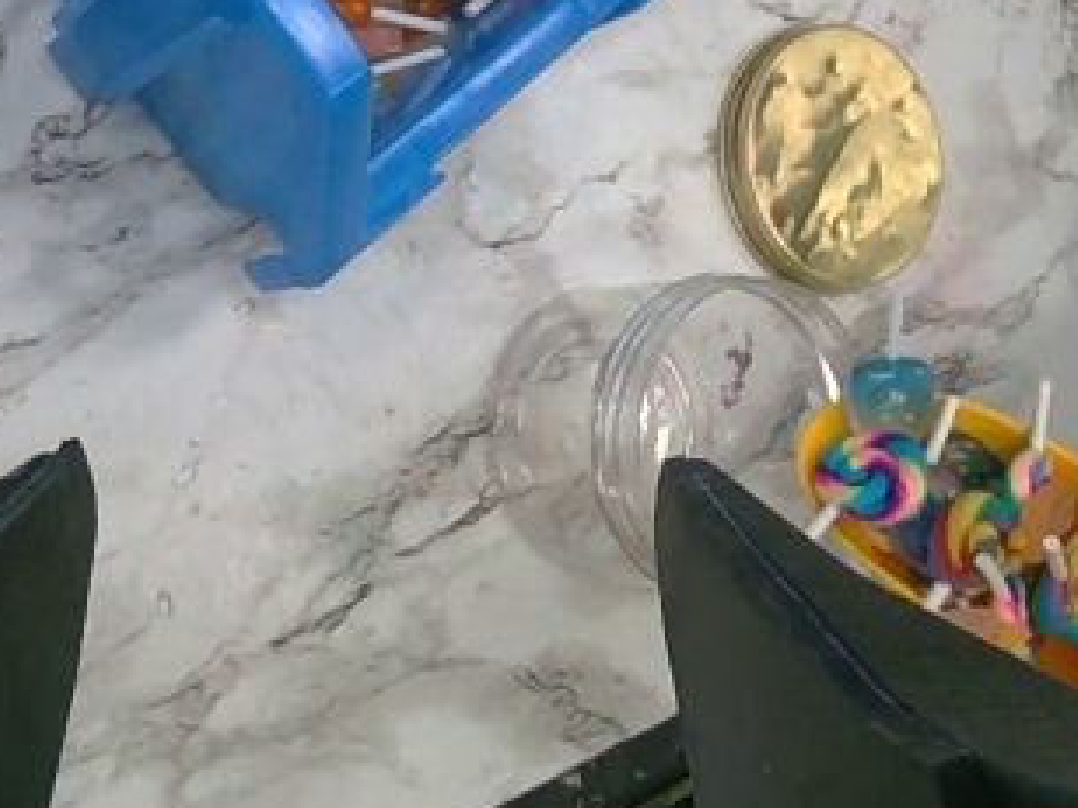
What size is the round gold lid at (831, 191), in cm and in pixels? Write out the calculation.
True size ≈ 8.2 cm
Edge pixels: (831, 29), (831, 292)
Apparent size = 292 - 29 = 263 px
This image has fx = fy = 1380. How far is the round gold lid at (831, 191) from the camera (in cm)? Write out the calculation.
Distance = focal length * true size / apparent size = 1380 * 8.2 / 263 = 43.0 cm
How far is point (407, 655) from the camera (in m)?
0.361
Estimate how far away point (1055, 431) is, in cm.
48.6
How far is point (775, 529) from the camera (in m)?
0.119
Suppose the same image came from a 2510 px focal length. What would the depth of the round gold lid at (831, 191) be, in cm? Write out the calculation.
Distance = focal length * true size / apparent size = 2510 * 8.2 / 263 = 78.3 cm
